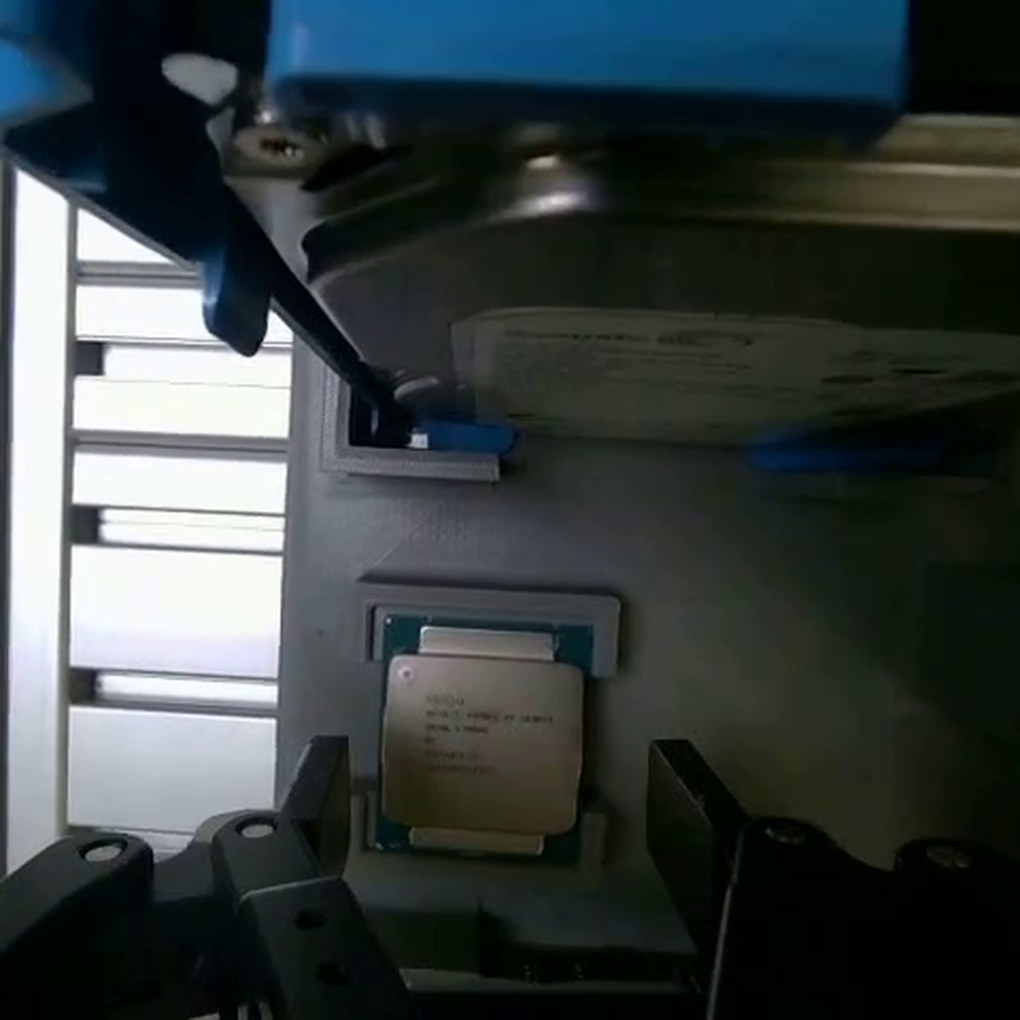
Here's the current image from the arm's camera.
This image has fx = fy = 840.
Question: Does the small square silver-topped cpu measure less than 8 cm from side to side?
Answer: yes

Question: the depth at the small square silver-topped cpu, in centimetres?
Answer: It's about 17.3 cm away.

